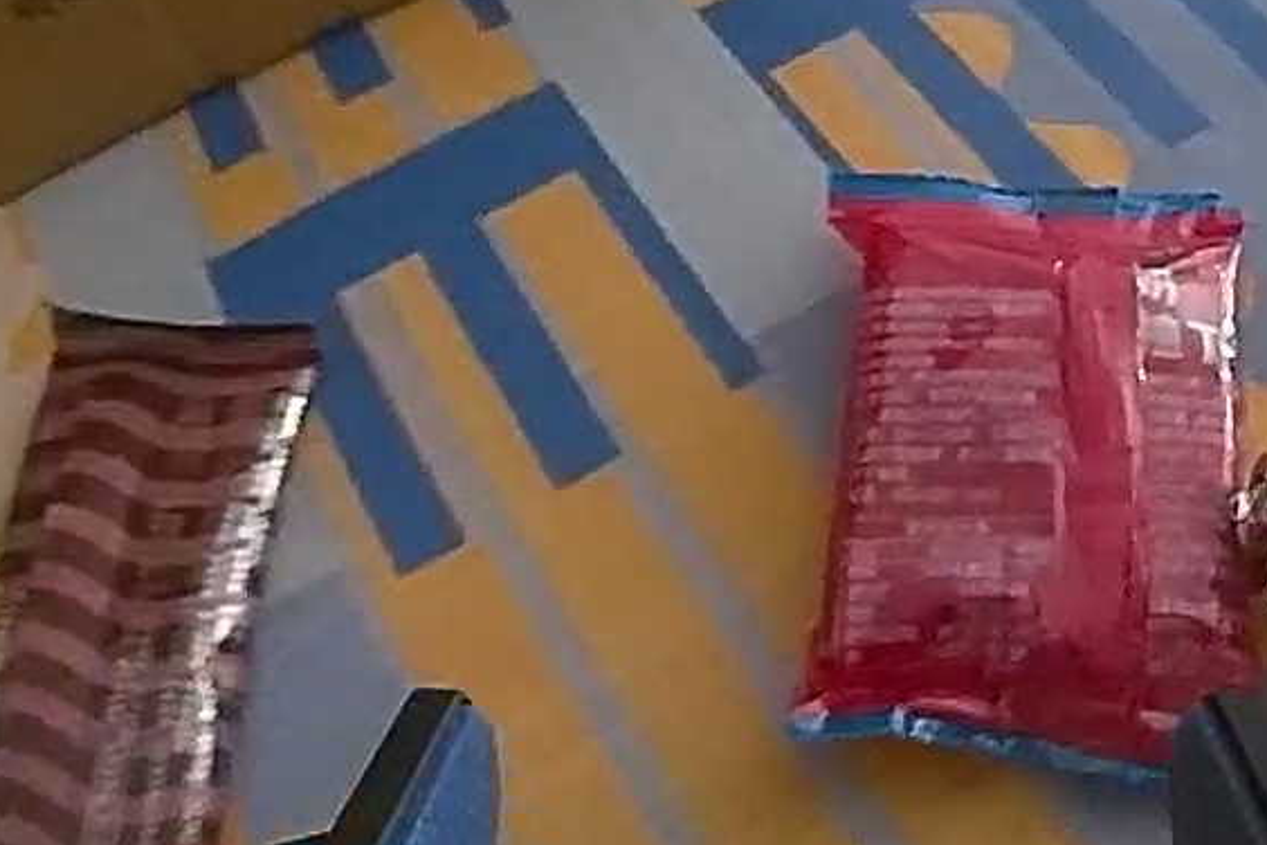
### Which way would a fan aimed from the maroon packet at (81, 787) at the red snack packet at (1029, 544) push the air, left or right as seen by the camera?
Right

### If the maroon packet at (81, 787) were shoved straight toward the red snack packet at (1029, 544), which way would it slide in the camera's view, right or left?
Right

